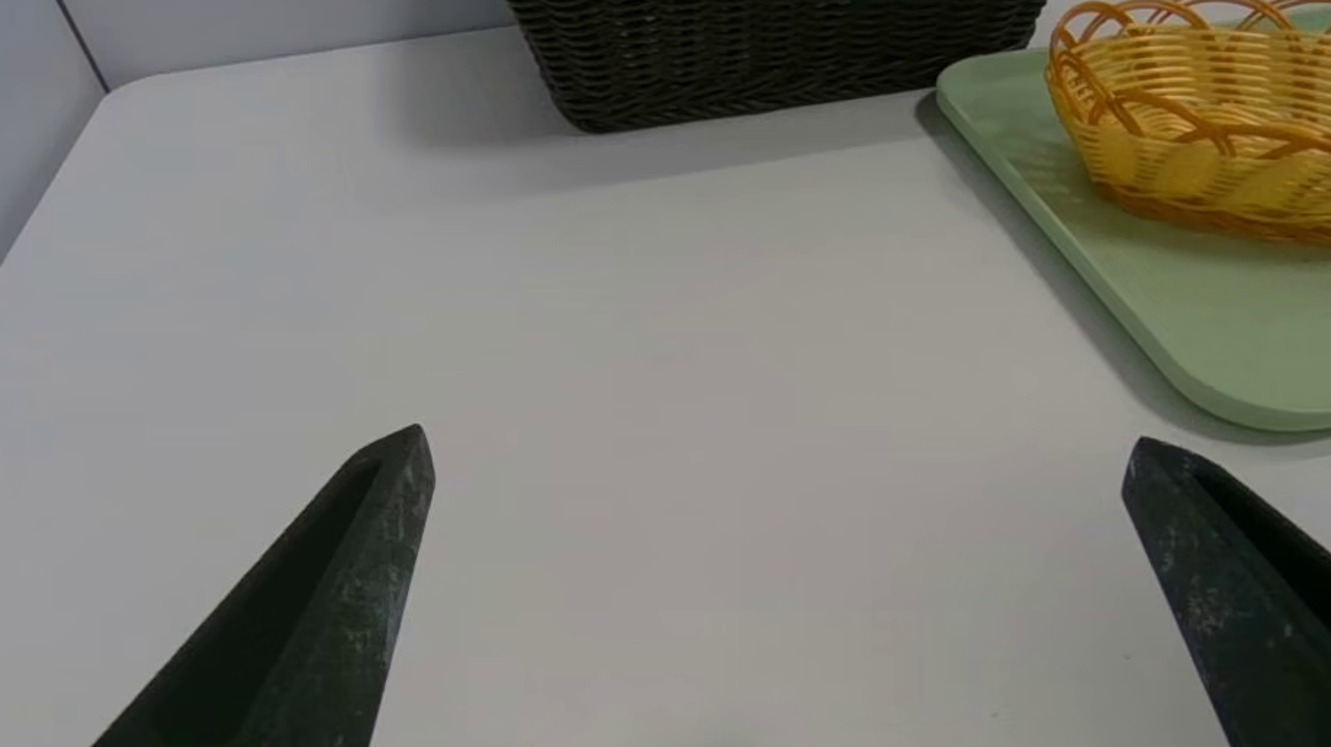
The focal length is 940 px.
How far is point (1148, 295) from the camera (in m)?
0.329
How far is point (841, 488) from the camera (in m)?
0.278
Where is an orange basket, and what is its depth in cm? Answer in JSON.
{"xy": [1267, 129], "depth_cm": 30.0}
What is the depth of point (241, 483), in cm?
29.6
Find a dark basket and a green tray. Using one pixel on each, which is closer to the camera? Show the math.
Dark basket: pixel (675, 42), depth ≈ 40.8 cm
Green tray: pixel (1307, 335), depth ≈ 30.8 cm
Comparison: 30.8 < 40.8
Closer: green tray
